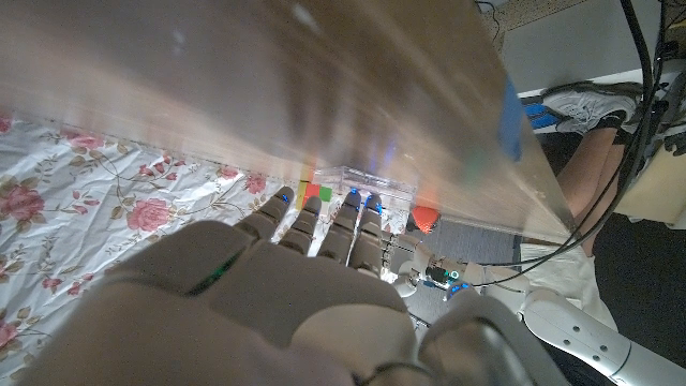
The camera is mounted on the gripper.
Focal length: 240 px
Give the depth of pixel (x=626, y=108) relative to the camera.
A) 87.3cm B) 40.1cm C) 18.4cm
A) 87.3cm

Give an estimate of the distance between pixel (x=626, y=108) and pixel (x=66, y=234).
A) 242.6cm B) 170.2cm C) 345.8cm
B) 170.2cm

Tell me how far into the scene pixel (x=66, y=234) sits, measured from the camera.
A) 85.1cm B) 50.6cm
B) 50.6cm

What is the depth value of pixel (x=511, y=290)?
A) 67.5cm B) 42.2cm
B) 42.2cm

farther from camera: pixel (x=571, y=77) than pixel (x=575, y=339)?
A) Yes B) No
A) Yes

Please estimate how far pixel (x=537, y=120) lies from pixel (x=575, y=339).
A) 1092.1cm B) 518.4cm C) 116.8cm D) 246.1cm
C) 116.8cm

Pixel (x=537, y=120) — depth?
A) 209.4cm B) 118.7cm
B) 118.7cm

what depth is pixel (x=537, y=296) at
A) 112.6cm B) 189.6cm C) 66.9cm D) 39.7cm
D) 39.7cm

